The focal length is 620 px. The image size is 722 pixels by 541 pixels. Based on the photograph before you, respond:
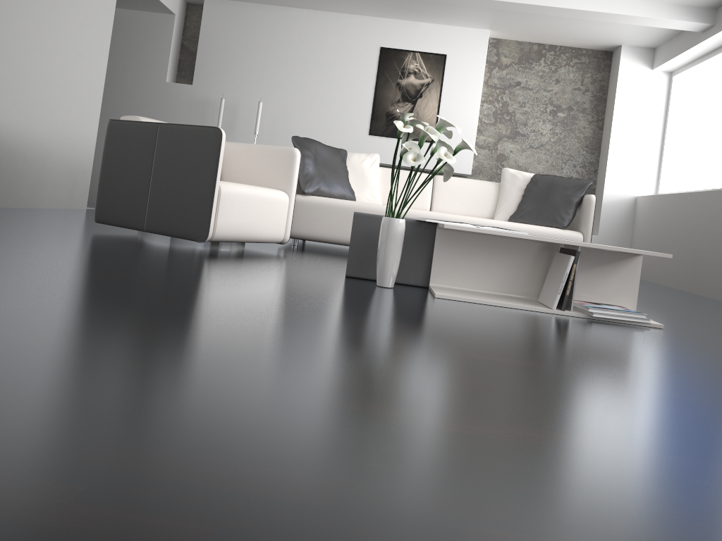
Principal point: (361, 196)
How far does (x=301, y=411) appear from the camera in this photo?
0.99 m

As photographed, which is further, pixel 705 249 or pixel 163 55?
pixel 163 55

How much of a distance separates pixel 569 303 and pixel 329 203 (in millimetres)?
2162

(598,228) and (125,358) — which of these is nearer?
(125,358)

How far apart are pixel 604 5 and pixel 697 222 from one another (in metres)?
2.06

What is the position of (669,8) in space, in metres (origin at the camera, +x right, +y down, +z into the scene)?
(2.73, -1.67, 5.50)

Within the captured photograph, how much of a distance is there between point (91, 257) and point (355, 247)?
1.16 metres

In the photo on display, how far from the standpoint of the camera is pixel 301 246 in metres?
4.62

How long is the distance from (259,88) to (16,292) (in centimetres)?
564

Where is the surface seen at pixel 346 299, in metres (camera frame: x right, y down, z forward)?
(-0.05, 0.37, 2.26)

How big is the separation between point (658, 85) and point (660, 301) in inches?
142

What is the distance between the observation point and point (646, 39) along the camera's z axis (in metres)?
6.53

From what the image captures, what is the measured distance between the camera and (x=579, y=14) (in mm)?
5659

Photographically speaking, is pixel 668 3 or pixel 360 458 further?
pixel 668 3

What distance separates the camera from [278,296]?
2112 millimetres

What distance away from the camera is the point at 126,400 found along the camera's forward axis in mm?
929

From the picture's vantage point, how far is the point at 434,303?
244 centimetres

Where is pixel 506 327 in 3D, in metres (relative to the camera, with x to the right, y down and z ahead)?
(0.49, 0.44, 2.09)

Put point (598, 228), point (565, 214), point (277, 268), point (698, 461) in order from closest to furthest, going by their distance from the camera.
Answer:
point (698, 461), point (277, 268), point (565, 214), point (598, 228)

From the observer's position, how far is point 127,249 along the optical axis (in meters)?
2.89

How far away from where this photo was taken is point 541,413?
1151 millimetres

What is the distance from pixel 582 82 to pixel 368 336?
6.24 m

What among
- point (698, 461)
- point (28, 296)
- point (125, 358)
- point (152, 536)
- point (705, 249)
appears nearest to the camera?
point (152, 536)
